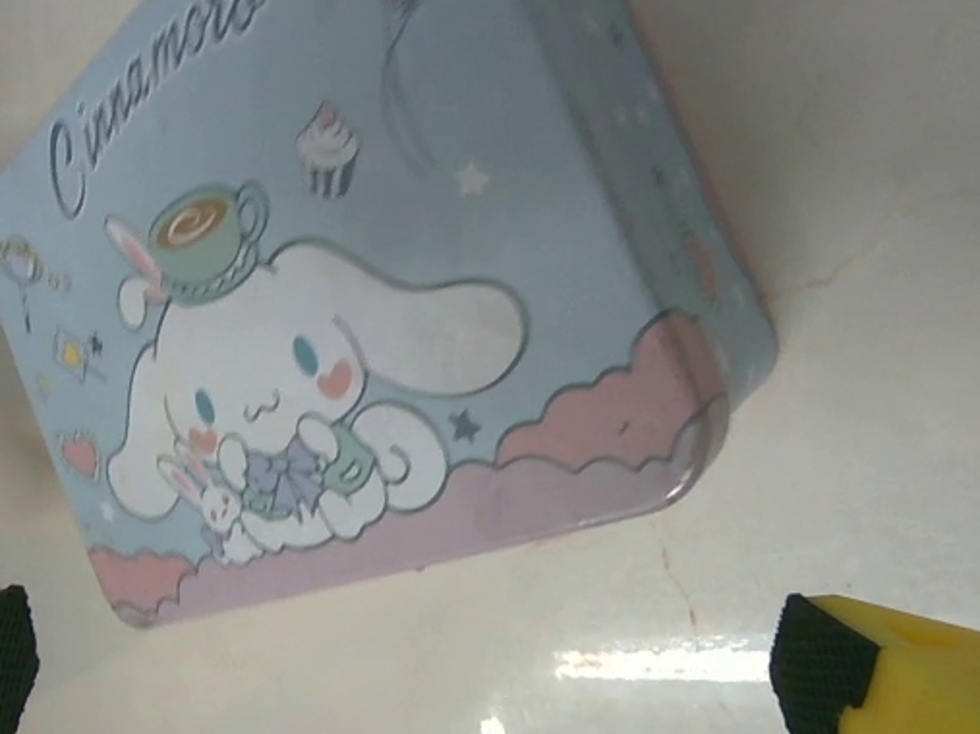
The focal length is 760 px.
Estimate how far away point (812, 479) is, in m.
0.169
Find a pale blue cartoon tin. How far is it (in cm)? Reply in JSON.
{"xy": [358, 261], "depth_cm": 13.7}
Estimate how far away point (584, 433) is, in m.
0.118
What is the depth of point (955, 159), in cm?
14.4
